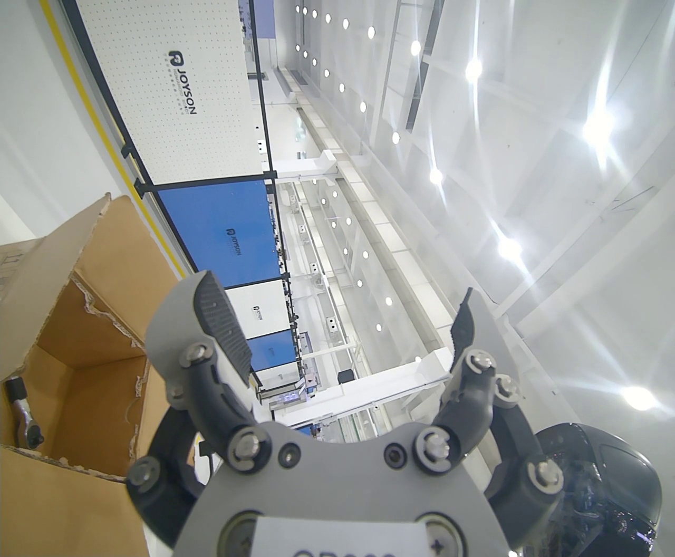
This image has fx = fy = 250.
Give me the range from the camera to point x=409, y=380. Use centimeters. 654.1 centimeters
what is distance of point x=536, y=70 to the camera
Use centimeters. 353.9 centimeters
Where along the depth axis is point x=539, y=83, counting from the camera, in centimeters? 356.6 centimeters
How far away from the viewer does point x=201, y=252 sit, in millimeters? 2735 millimeters
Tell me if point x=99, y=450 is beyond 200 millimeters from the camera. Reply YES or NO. YES
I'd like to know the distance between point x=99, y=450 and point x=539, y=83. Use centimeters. 569.5 centimeters
